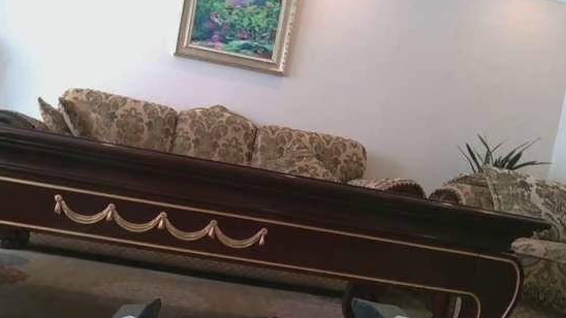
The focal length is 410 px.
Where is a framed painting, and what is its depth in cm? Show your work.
Location: (237, 20)
Opposite edges: (182, 8), (290, 29)
Size in pixels = √((290 − 182)² + (29 − 8)²) = 110 px
True size ≈ 77.5 cm
Depth = focal length × true size / size in pixels = 410 × 77.5 / 110 = 288.9 cm
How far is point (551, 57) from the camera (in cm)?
305.2
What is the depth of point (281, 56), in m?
2.89
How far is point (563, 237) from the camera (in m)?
1.56
